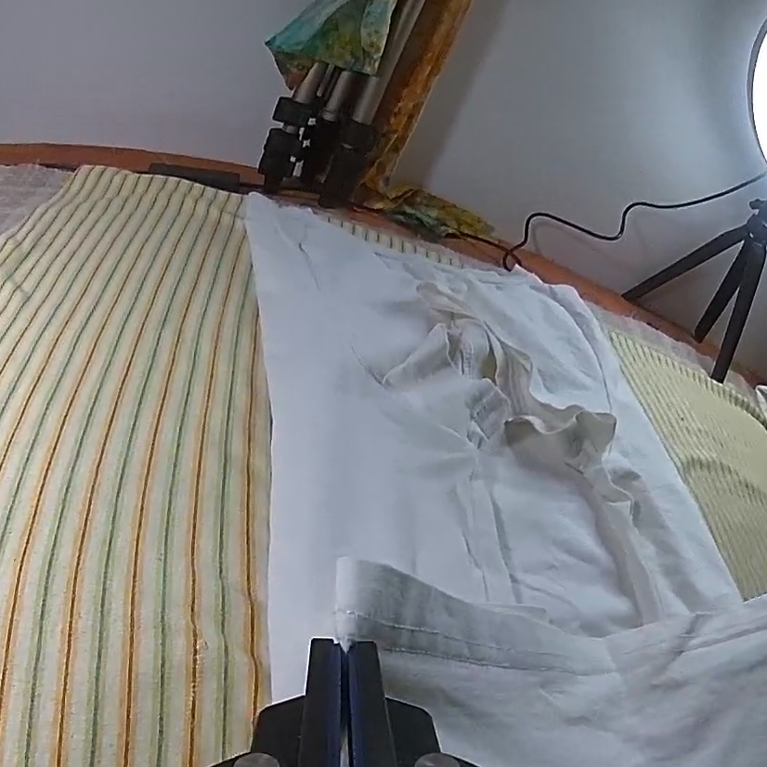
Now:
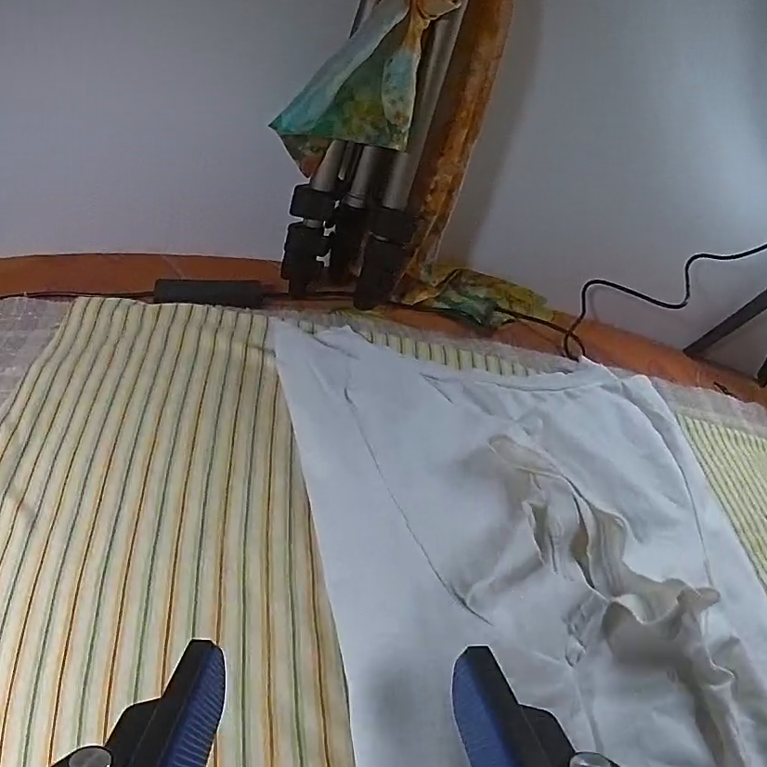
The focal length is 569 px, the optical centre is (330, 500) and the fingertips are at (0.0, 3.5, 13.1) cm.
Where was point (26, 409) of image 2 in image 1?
[31, 232]
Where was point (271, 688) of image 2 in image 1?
[206, 416]
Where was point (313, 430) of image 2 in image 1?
[269, 262]
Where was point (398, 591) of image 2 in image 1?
[325, 367]
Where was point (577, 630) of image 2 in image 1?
[479, 417]
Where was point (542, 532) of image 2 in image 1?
[455, 351]
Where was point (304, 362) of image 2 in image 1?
[269, 220]
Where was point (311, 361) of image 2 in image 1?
[275, 221]
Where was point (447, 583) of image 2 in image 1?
[367, 367]
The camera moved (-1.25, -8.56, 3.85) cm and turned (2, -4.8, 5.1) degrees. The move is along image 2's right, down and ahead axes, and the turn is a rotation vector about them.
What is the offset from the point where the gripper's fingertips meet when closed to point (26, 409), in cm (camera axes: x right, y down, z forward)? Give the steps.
Match in image 1: (31, 232)
Lens distortion: too large to triangulate
Depth by eye ≈ 25.2 cm
Right of the camera ≈ -15.1 cm
Down from the camera ≈ -4.6 cm
Offset = (right, down, depth) - fingertips = (-15.1, -4.6, 25.2) - (0.0, 3.5, 13.1) = (-15.1, -8.1, 12.1) cm
Is that point where the fingertips would close? no
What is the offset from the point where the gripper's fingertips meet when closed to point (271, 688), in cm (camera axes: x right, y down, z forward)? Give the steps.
Match in image 1: (206, 416)
Lens distortion: small
With the camera's turn undone = (206, 416) rotated by (-2, 4.8, -5.1) degrees = (250, 446)
Parallax in y = 446 - 688 = -242 px
Pixels from centre = 446 - 500 = -54 px
Depth = (focal length × move down - pixels from centre × move ahead) / parallax = (569 × (-8.56) - (-54) × 3.85) / (-242) = (-4870.64 - (-207.9)) / (-242) = -4662.74 / (-242) = 19.3 cm
Right of the camera ≈ -2.1 cm
Down from the camera ≈ 6.7 cm
Offset = (right, down, depth) - fingertips = (-2.1, 6.7, 19.3) - (0.0, 3.5, 13.1) = (-2.1, 3.2, 6.2) cm
Is that point where the fingertips would close? no
